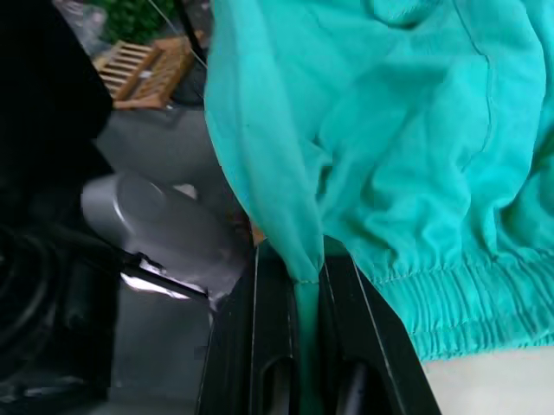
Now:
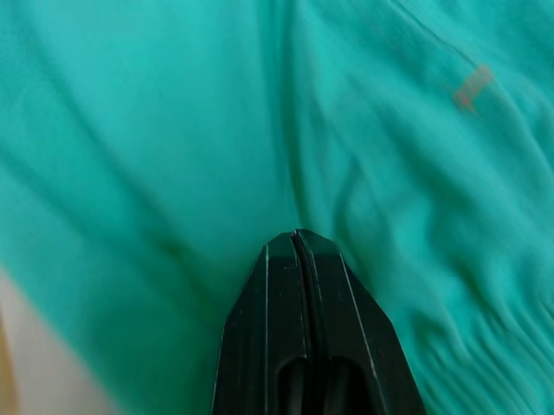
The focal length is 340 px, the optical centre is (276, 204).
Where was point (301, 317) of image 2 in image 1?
on the gripper
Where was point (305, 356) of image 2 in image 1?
on the gripper
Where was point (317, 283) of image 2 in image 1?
on the gripper
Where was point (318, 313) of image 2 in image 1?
on the gripper
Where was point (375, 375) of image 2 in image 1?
on the gripper
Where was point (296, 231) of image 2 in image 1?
moved
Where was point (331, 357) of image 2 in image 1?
on the gripper
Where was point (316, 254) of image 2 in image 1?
on the gripper
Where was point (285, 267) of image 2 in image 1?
on the gripper
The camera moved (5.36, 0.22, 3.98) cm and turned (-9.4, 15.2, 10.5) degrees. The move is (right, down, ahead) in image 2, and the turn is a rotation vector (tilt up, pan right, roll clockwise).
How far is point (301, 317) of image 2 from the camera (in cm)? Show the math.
In image 1: it moves with the camera, so can't triangulate
Depth ≈ 6.1 cm
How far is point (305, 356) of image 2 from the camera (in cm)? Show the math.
In image 1: it moves with the camera, so can't triangulate
Depth ≈ 5.6 cm
